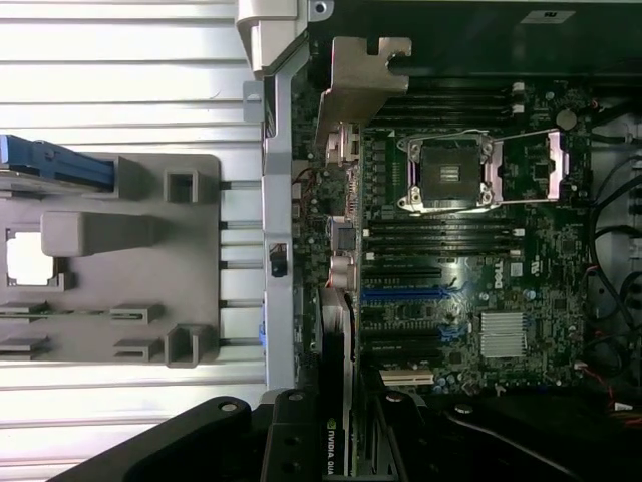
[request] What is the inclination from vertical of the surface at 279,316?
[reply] 87 deg
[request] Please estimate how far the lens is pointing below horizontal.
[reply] 87 deg
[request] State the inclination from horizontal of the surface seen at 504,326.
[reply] 2 deg
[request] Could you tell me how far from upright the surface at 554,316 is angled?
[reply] 89 deg
